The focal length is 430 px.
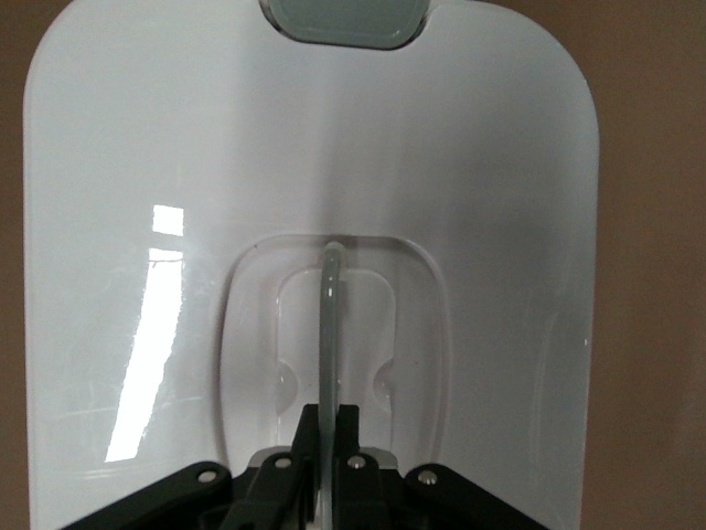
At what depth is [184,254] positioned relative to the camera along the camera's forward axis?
0.195 metres

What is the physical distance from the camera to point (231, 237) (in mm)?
198

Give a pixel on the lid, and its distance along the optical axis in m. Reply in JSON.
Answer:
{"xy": [309, 166], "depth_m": 0.199}

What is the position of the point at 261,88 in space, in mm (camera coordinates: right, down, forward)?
(-42, -81, 191)

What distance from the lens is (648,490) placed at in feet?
1.249

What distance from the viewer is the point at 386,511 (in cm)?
9.2

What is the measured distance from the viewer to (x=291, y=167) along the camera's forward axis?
19.8cm

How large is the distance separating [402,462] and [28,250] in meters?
0.192

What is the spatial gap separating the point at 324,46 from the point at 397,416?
17.8 centimetres

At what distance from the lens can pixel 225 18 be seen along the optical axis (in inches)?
7.16

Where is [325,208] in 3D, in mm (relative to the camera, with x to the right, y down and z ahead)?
(-14, -29, 202)

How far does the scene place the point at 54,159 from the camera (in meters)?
0.175

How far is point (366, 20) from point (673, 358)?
1.256ft

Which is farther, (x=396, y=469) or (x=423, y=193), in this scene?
(x=423, y=193)

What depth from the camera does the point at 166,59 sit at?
18.0 cm

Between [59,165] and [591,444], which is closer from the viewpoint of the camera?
[59,165]

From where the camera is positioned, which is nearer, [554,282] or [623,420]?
[554,282]

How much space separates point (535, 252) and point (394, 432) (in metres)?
0.114
